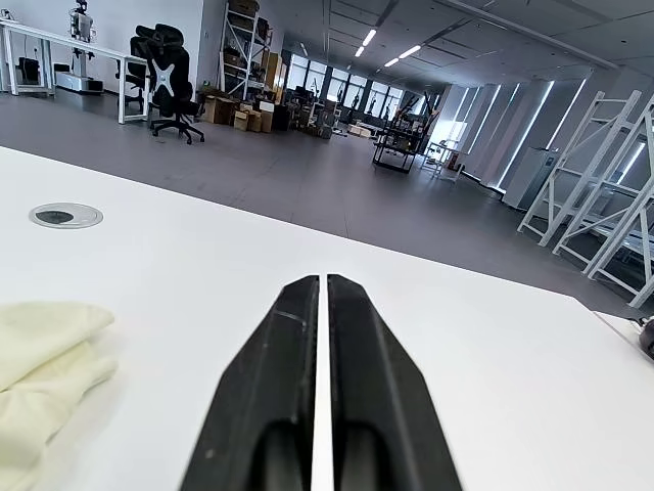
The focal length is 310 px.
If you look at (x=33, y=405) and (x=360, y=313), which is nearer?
(x=360, y=313)

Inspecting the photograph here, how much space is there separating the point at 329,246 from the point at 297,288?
35.1 cm

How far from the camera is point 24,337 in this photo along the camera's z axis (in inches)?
7.01

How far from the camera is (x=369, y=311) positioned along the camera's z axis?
71 millimetres

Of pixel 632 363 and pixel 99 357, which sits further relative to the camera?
pixel 632 363

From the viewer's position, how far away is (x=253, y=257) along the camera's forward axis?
346mm

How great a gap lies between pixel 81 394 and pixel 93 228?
0.205 m

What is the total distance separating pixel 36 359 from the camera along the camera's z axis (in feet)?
0.560

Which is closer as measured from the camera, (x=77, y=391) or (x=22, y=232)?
(x=77, y=391)

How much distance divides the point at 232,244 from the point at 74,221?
0.500ft

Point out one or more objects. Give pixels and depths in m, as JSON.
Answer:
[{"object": "shirt", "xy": [41, 359], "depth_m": 0.172}]

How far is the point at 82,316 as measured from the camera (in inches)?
7.98

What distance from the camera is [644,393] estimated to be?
324 mm

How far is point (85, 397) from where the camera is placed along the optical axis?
0.545ft

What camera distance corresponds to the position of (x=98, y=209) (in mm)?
341

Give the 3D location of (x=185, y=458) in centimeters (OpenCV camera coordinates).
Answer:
(-7.1, 9.9, 15.7)

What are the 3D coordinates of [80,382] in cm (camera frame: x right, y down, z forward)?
(-13.4, 6.5, 16.9)

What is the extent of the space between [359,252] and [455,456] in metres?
0.281
